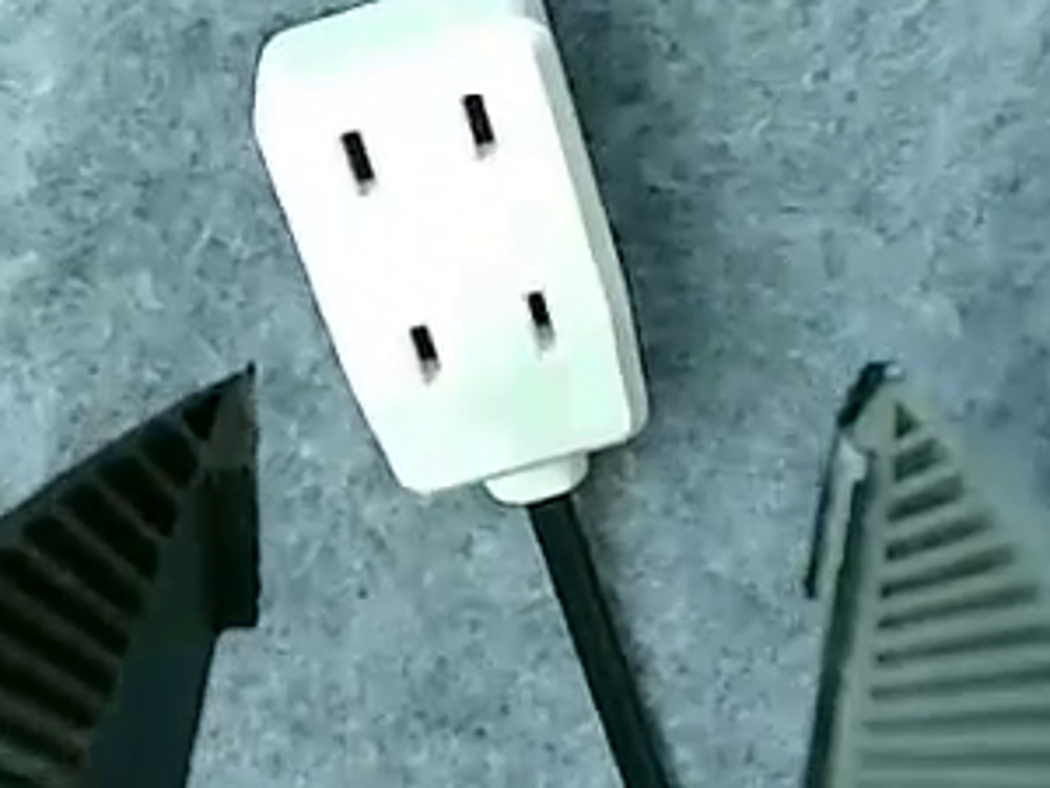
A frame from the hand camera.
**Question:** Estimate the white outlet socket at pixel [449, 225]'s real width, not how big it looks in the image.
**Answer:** Close to 2.9 centimetres.

